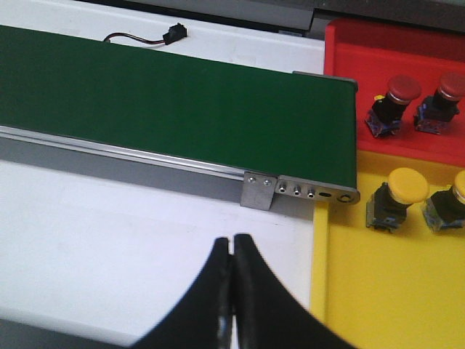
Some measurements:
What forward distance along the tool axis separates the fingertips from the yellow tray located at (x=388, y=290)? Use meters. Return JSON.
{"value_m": 0.195}

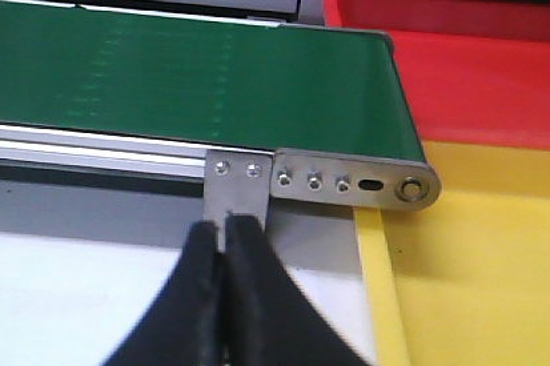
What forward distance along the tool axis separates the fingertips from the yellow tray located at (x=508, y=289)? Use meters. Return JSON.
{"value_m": 0.184}

